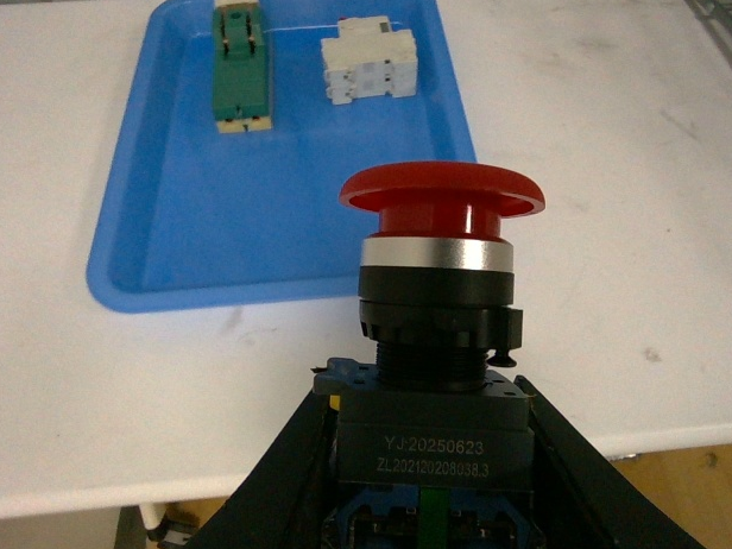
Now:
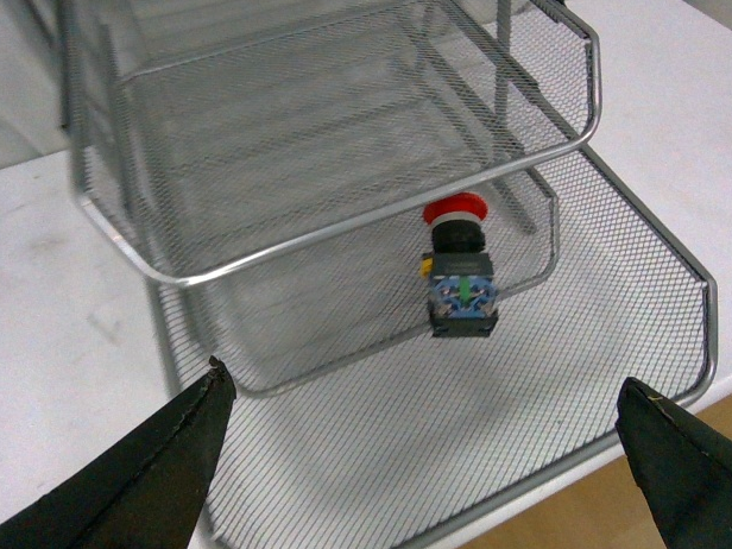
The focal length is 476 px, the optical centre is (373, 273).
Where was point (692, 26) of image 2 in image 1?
out of view
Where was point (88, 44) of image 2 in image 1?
out of view
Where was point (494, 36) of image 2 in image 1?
out of view
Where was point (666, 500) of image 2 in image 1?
on the gripper
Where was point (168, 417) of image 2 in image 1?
on the gripper
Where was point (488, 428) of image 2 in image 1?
out of view
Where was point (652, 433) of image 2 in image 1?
on the gripper
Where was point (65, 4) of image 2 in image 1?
out of view
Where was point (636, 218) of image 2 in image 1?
out of view
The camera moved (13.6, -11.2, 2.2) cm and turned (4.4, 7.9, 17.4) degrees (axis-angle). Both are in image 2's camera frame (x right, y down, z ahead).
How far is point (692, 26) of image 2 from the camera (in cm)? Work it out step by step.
In image 1: out of view, so can't triangulate
Depth ≈ 57.2 cm
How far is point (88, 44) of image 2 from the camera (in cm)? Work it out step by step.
In image 1: out of view, so can't triangulate
Depth ≈ 29.4 cm
